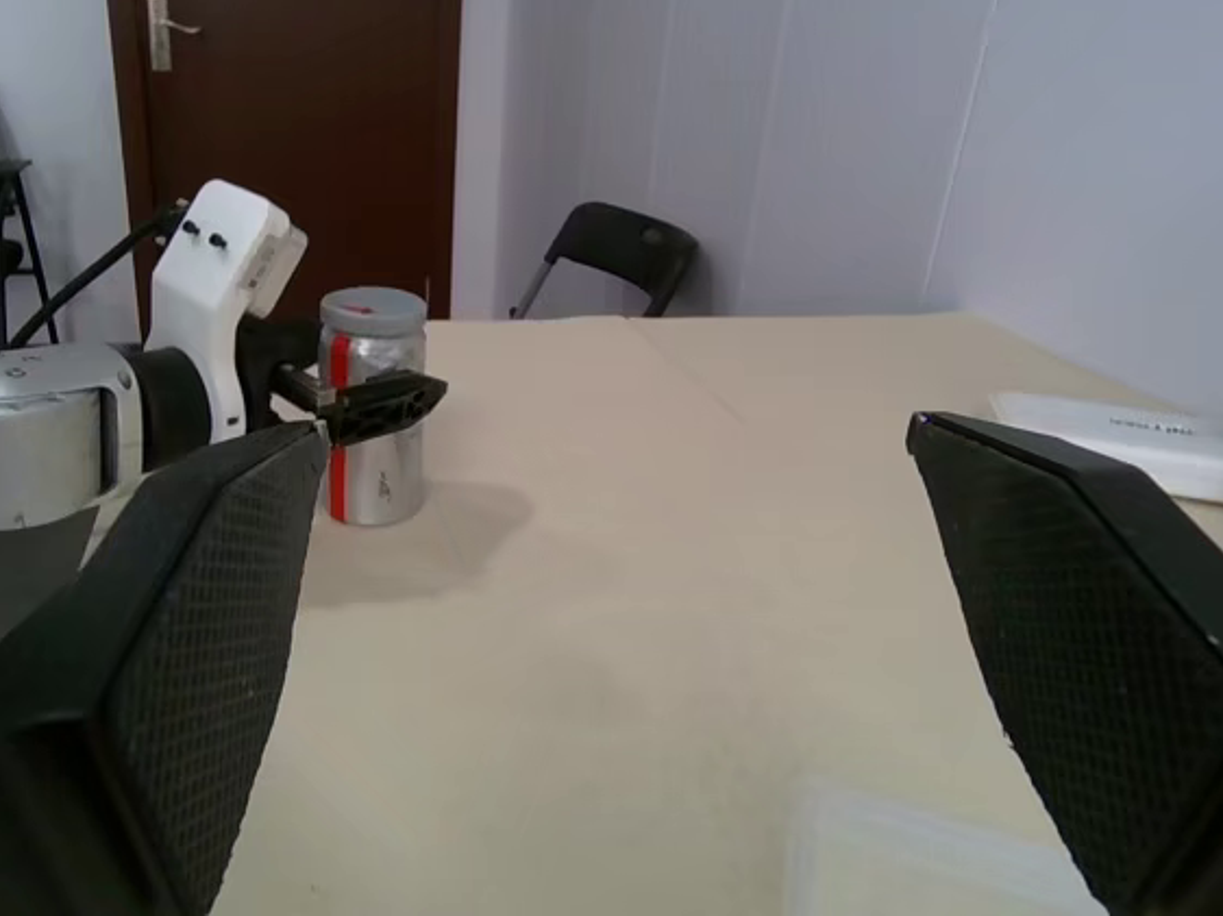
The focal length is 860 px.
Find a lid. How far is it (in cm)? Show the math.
Location: (360, 312)
Edge pixels: (320, 312), (427, 312)
Size in pixels = 427 - 320 = 107 px
Physical size ≈ 4.8 cm
Distance = focal length × physical size / size in pixels = 860 × 4.8 / 107 = 38.6 cm
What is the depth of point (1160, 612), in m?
0.062
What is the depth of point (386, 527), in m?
0.427
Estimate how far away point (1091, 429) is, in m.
0.566
